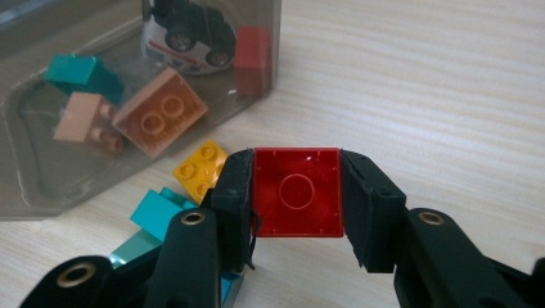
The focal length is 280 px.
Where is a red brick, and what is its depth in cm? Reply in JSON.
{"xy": [296, 191], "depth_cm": 9.4}
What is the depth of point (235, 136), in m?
0.194
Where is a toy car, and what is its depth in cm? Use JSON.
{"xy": [187, 32], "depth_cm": 15.8}
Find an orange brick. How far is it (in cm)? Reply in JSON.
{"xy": [199, 168], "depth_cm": 16.7}
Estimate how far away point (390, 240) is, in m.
0.073
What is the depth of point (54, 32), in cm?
23.8
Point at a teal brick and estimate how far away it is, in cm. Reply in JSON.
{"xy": [80, 72], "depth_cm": 17.9}
